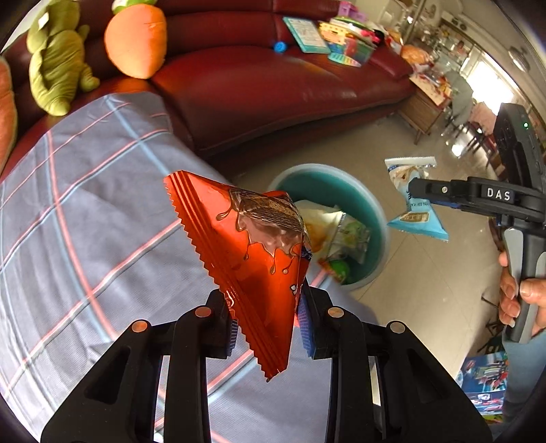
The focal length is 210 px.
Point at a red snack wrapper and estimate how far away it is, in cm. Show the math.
Pixel: (249, 239)
Endpoints: (214, 280), (305, 230)
Size in pixels = sqrt((305 - 214)**2 + (280 - 230)**2) = 104 px
Physical size ~ 4.0 cm
Depth = focal length * physical size / size in pixels = 210 * 4.0 / 104 = 8.1 cm
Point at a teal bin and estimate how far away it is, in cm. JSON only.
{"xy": [325, 185], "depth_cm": 40.2}
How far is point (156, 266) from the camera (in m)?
0.185
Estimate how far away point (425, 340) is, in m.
0.646
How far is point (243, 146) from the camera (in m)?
0.585
